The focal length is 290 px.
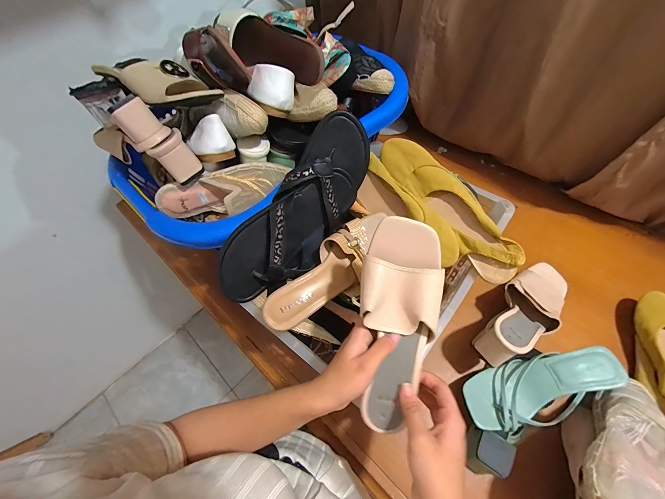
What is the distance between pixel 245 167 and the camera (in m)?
0.49

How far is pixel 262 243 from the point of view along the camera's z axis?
0.46m

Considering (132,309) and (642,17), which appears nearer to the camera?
(642,17)

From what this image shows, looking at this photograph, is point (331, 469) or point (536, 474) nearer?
point (331, 469)

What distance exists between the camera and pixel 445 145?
827 millimetres

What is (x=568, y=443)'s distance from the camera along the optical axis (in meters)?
0.44

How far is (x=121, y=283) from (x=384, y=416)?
4.349ft

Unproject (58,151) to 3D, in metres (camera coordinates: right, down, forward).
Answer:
(-0.727, -0.260, 0.774)

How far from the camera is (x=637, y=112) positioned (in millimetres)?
486

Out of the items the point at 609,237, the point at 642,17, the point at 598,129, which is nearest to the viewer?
the point at 642,17

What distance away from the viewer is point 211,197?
1.624 ft

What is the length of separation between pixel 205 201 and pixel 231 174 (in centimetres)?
6.5

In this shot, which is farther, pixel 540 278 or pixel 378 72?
pixel 540 278

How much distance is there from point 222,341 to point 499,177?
132.5 centimetres

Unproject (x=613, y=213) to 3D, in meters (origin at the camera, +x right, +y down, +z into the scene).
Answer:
(0.610, -0.078, 0.632)

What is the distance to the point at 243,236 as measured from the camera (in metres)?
0.44

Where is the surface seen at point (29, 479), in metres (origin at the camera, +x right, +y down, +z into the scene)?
(-0.179, 0.136, 0.172)

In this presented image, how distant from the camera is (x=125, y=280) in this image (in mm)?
1244

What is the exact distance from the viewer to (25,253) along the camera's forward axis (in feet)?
3.02

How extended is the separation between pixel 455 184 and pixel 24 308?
1452mm

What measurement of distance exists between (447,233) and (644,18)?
1.330 ft

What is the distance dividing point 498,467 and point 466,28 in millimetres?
741

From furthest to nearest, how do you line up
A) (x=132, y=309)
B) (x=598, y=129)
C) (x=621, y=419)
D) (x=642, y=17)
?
(x=132, y=309), (x=598, y=129), (x=642, y=17), (x=621, y=419)
